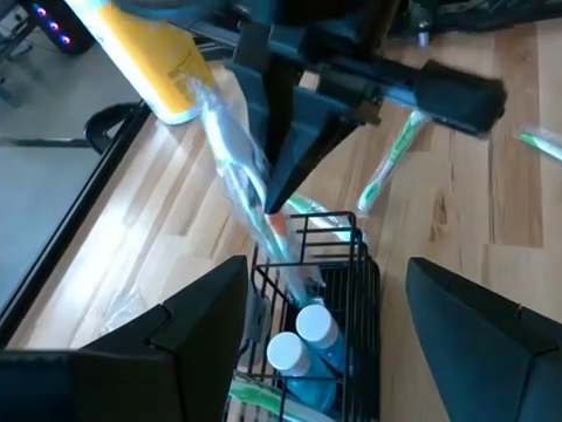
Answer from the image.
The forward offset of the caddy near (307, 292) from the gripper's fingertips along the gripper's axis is 160mm.
